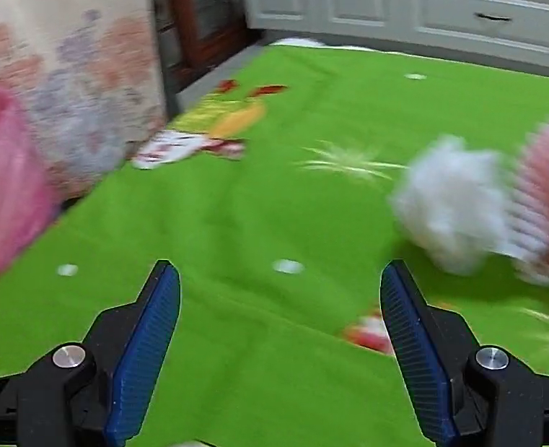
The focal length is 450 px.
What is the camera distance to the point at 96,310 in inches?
9.48

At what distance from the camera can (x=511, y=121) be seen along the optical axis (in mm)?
302

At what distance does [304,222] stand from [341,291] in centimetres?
5.7

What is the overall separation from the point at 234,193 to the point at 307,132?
0.081 metres

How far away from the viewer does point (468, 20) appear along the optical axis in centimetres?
140.2

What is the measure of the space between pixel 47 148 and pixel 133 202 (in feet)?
1.076

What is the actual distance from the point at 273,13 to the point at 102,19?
1.469 metres

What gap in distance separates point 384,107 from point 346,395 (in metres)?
0.238

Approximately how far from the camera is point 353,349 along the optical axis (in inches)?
7.87

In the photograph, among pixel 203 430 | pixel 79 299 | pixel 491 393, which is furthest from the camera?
pixel 79 299

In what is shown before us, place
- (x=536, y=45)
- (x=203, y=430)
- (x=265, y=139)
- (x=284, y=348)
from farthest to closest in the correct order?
(x=536, y=45) > (x=265, y=139) > (x=284, y=348) > (x=203, y=430)

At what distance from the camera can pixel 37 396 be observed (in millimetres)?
67

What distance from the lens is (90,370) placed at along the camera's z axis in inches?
3.03

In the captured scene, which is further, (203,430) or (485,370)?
(203,430)

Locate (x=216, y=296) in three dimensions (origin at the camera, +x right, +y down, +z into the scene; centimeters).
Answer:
(-3.1, 3.9, 23.6)

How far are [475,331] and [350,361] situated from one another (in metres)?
0.061

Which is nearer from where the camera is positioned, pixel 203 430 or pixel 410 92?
pixel 203 430

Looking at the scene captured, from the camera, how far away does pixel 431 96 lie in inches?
13.58

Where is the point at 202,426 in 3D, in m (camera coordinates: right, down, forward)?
(-0.032, 0.091, 0.183)

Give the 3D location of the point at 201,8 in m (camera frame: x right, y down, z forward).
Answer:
(-0.362, -1.041, 1.974)

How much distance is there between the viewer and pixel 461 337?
0.086 metres

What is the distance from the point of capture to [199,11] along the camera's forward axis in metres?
1.970

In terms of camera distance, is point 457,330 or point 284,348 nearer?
point 457,330
